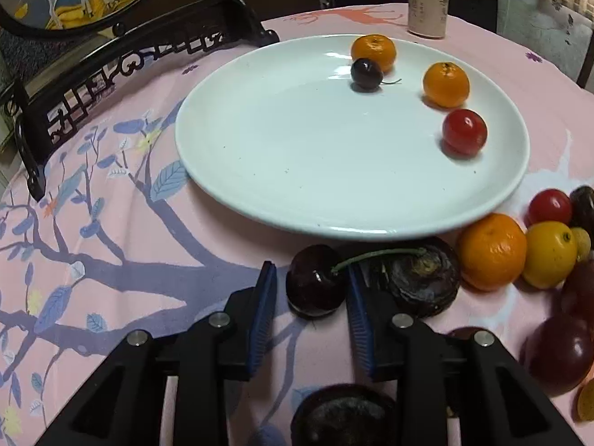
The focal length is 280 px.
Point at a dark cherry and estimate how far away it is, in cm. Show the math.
Position in the image: (316, 280)
Opposite edges: (285, 284), (345, 278)
Apparent size = √((345 - 285)² + (284 - 278)²) = 60 px
True size ≈ 2.5 cm
Distance from the camera = focal length × true size / apparent size = 280 × 2.5 / 60 = 11.7 cm
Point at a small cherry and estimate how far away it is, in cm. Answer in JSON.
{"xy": [366, 75], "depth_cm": 21.5}
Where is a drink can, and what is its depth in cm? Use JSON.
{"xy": [428, 9], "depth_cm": 31.8}
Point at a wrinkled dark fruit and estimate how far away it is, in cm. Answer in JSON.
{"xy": [423, 279], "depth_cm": 10.4}
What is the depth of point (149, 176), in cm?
18.0
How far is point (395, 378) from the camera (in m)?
0.064
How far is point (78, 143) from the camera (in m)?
0.248
